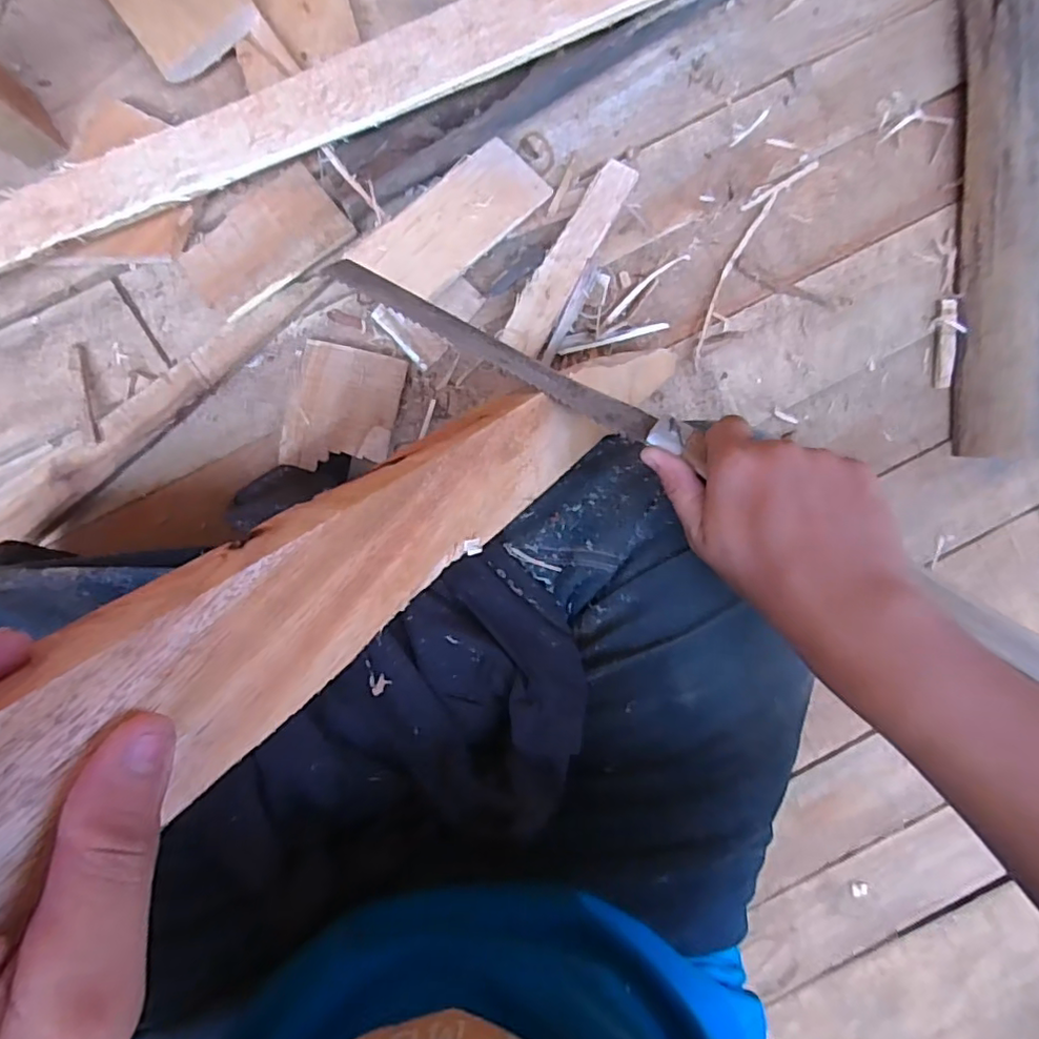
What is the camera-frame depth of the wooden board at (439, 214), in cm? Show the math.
Opposite edges: (385, 277), (526, 162)
Actual span across the view ≈ 13.8 cm
Span in pixels = √((526 - 385)² + (277 - 162)²) = 182 px
Focal length ≈ 630 px
Depth = focal length × actual span / span in pixels = 630 × 13.8 / 182 = 47.8 cm
